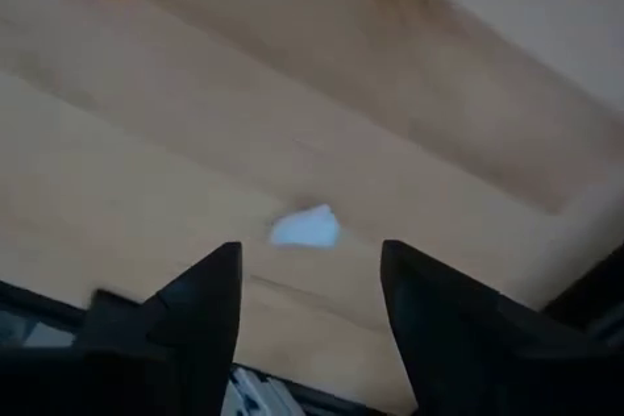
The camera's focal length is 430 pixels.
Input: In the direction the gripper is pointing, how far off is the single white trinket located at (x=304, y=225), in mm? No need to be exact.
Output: 59
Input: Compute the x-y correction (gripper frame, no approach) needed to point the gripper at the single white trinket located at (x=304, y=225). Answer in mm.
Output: 2 right and 21 down
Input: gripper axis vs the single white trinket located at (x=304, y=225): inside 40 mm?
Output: Yes
